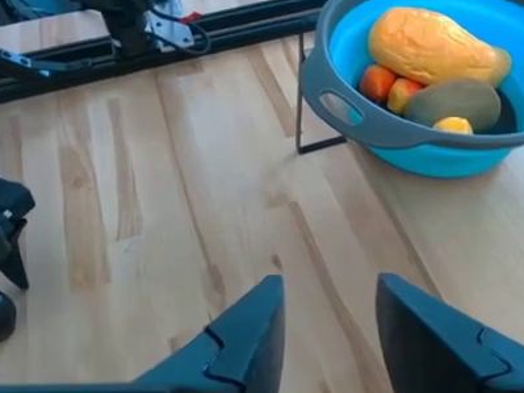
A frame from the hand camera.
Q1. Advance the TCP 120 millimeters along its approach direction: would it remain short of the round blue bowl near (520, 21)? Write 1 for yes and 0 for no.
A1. 1

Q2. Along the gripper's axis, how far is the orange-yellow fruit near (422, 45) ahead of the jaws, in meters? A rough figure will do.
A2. That'd be 0.27 meters.

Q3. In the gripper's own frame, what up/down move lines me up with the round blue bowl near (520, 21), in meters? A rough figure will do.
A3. The gripper should go 0.09 meters up.

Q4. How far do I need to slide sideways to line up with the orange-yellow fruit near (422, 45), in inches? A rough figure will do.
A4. Estimate: 3 inches to the right.

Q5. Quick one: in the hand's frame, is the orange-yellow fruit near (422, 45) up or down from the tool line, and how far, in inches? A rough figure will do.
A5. Move 3 inches up.

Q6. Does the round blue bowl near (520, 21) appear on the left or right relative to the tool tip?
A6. I'd say right.

